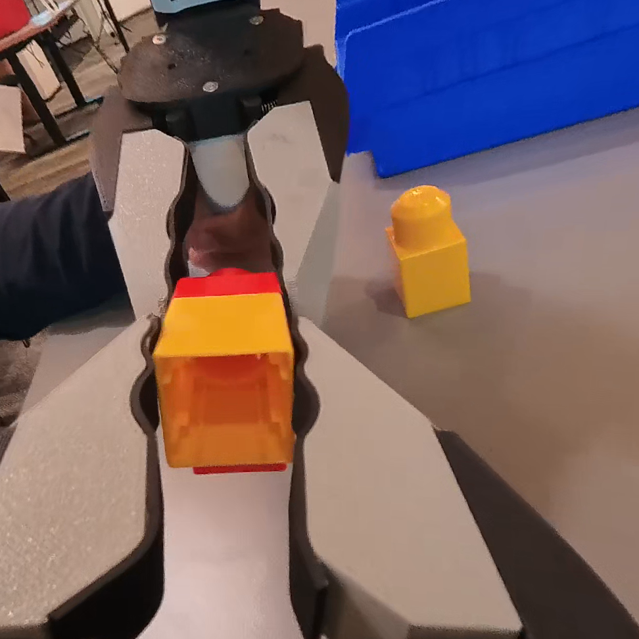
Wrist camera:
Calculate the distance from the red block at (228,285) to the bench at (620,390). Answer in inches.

Around 6.6 inches.

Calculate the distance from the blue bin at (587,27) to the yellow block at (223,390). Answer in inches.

Around 13.5 inches.

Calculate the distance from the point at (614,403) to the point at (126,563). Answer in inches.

Around 8.3 inches.

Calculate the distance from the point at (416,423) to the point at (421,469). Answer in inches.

Around 0.5 inches.

